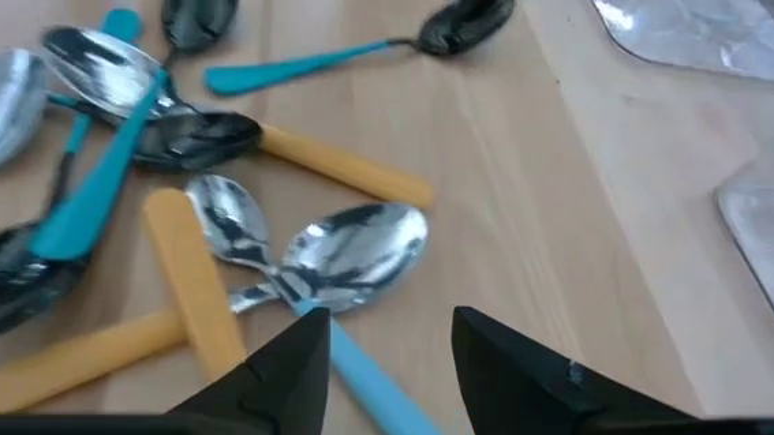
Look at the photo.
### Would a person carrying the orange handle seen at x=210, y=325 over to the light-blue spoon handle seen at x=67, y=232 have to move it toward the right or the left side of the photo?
Left

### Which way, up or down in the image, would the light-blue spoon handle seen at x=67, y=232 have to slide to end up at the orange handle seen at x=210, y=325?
Down

